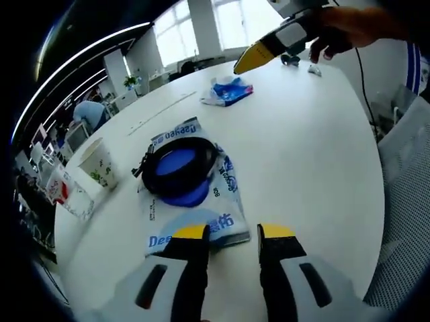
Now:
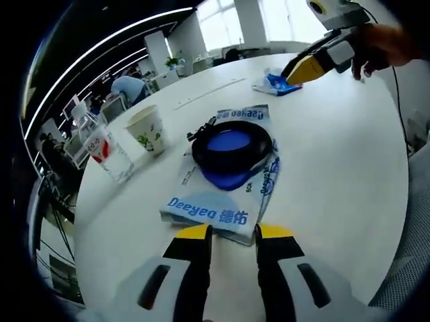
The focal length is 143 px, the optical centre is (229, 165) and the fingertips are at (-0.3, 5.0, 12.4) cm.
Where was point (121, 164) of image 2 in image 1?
[82, 203]
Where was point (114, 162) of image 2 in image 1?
[75, 201]
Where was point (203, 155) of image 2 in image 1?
[155, 184]
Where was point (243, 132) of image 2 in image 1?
[185, 148]
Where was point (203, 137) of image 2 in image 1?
[149, 167]
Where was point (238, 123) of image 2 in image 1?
[176, 142]
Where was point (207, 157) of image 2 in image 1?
[161, 184]
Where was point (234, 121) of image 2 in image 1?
[171, 142]
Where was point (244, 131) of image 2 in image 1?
[185, 147]
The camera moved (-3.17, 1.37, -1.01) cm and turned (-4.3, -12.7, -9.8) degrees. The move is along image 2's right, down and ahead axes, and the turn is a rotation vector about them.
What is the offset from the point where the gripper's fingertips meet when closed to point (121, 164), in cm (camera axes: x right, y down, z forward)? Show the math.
In image 1: (82, 203)
Lens distortion: too large to triangulate
Depth ≈ 20.9 cm
Right of the camera ≈ -20.0 cm
Down from the camera ≈ -0.1 cm
Offset = (right, down, depth) - fingertips = (-20.0, -0.1, 20.9) - (-0.3, 5.0, 12.4) = (-19.7, -5.1, 8.5) cm
Is that point where the fingertips would close? no
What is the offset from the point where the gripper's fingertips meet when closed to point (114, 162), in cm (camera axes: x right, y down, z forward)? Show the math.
In image 1: (75, 201)
Lens distortion: too large to triangulate
Depth ≈ 19.2 cm
Right of the camera ≈ -20.4 cm
Down from the camera ≈ -0.6 cm
Offset = (right, down, depth) - fingertips = (-20.4, -0.6, 19.2) - (-0.3, 5.0, 12.4) = (-20.1, -5.6, 6.8) cm
Is that point where the fingertips would close? no
